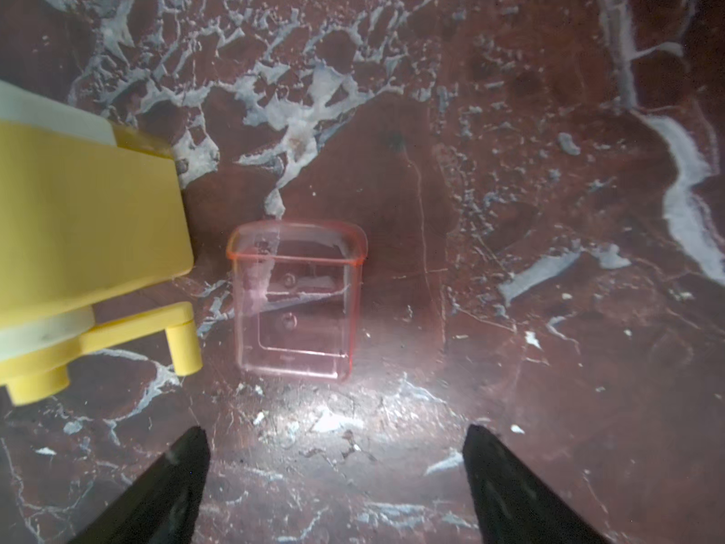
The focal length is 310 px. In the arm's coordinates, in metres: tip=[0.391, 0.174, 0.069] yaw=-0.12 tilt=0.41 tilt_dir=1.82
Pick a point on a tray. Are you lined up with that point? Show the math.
Tray: at (297, 302)
Spot straight below the gripper: (353, 370)
Error right in the picture ~ -0.027 m
Error up in the picture ~ 0.030 m
Picture right, in the arm's axes = (cos(yaw), sin(yaw)) = (cos(-0.12), sin(-0.12)) = (0.993, -0.120)
Picture up, in the arm's axes = (-sin(yaw), cos(yaw)) = (0.120, 0.993)
Move = error right * picture right + error up * picture up = -0.027 * (0.993, -0.120) + 0.030 * (0.120, 0.993) = (-0.023, 0.033) m
New position = tip + move = (0.391, 0.174) + (-0.023, 0.033) = (0.368, 0.207) m
Length of the move = sqrt((-0.023)**2 + 0.033**2) = 0.040 m
Lined up (within 0.02 m)? 0.040 >= 0.02, so no
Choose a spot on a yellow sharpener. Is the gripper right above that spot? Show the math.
Yellow sharpener: at (39, 211)
Spot straight below the gripper: (353, 370)
Error right in the picture ~ -0.081 m
Error up in the picture ~ 0.065 m
Picture right, in the arm's axes = (cos(yaw), sin(yaw)) = (cos(-0.12), sin(-0.12)) = (0.993, -0.120)
Picture up, in the arm's axes = (-sin(yaw), cos(yaw)) = (0.120, 0.993)
Move = error right * picture right + error up * picture up = -0.081 * (0.993, -0.120) + 0.065 * (0.120, 0.993) = (-0.073, 0.074) m
New position = tip + move = (0.391, 0.174) + (-0.073, 0.074) = (0.318, 0.248) m
Length of the move = sqrt((-0.073)**2 + 0.074**2) = 0.104 m
Lined up (within 0.02 m)? 0.104 >= 0.02, so no
